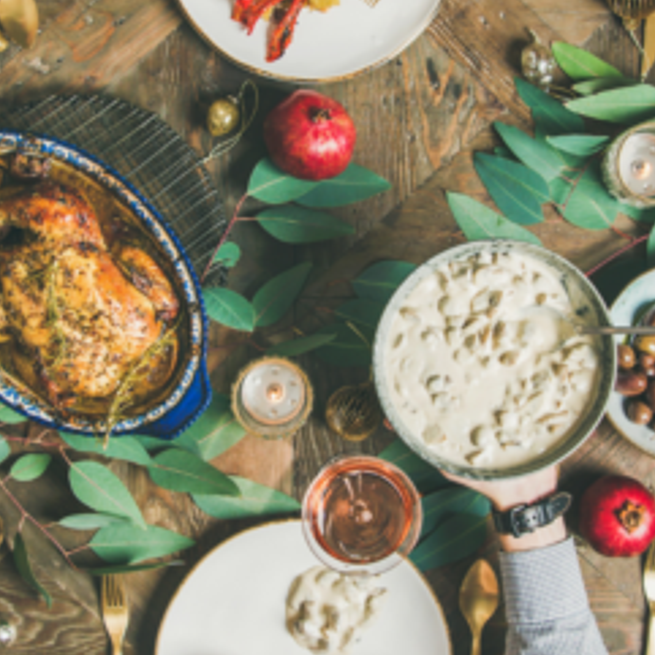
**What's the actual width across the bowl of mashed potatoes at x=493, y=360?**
21.1 cm

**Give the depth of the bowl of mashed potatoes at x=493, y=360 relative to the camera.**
93.2 cm

